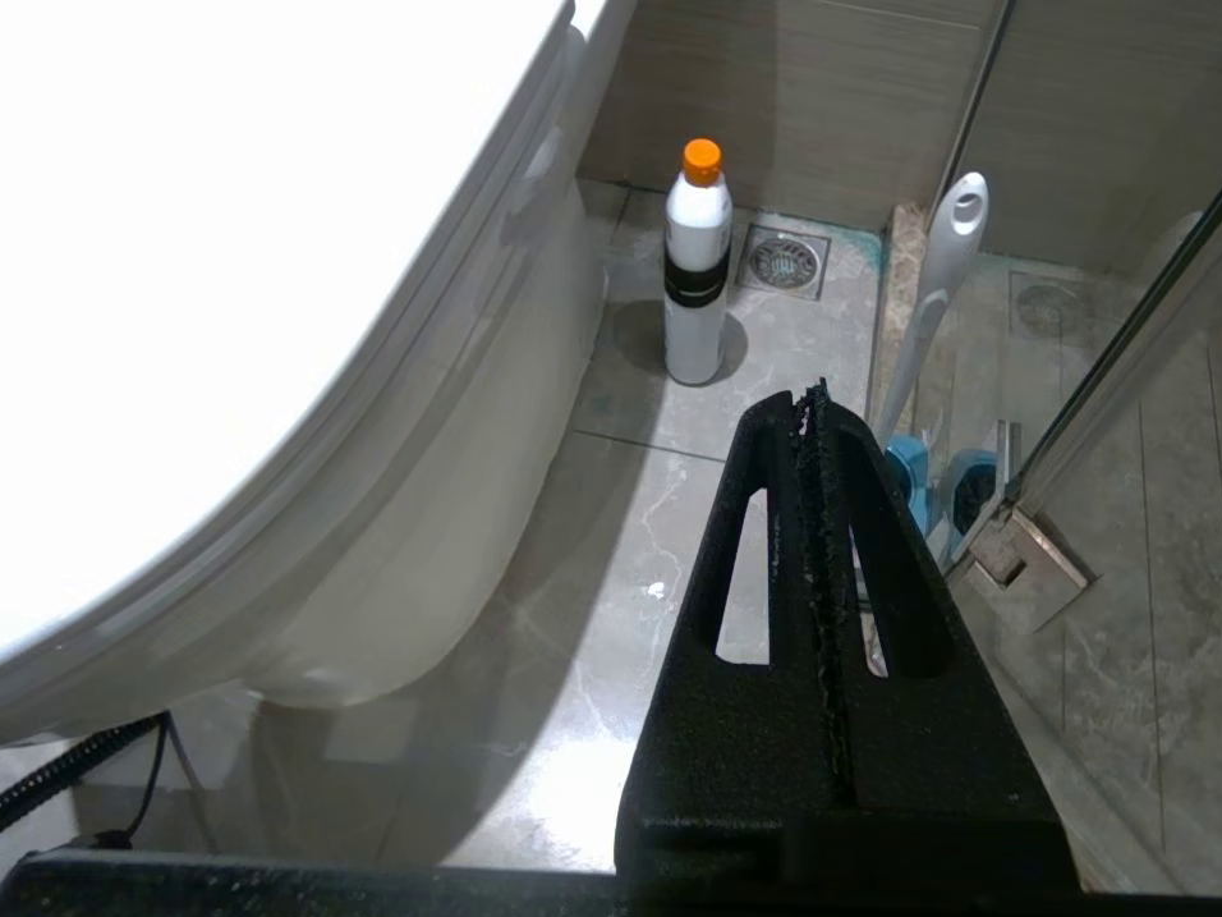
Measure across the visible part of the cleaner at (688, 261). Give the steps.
Actual size ≈ 5.8 cm
Edge pixels: (664, 260), (729, 263)
Apparent size = sqrt((729 - 664)^2 + (263 - 260)^2) = 65 px
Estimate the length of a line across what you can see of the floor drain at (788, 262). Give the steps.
Actual size ≈ 9.2 cm
Edge pixels: (745, 254), (822, 269)
Apparent size = sqrt((822 - 745)^2 + (269 - 254)^2) = 78 px
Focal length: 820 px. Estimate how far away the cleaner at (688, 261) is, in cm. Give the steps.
Depth = focal length * actual size / apparent size = 820 * 5.8 / 65 = 73.2 cm
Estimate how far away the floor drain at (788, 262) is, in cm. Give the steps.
Depth = focal length * actual size / apparent size = 820 * 9.2 / 78 = 96.7 cm
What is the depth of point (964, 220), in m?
0.42
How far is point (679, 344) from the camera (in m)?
0.82
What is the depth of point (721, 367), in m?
0.88
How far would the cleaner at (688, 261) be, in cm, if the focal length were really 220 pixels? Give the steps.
Depth = focal length * actual size / apparent size = 220 * 5.8 / 65 = 19.6 cm
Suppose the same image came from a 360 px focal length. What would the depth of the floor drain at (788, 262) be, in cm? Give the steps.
Depth = focal length * actual size / apparent size = 360 * 9.2 / 78 = 42.5 cm
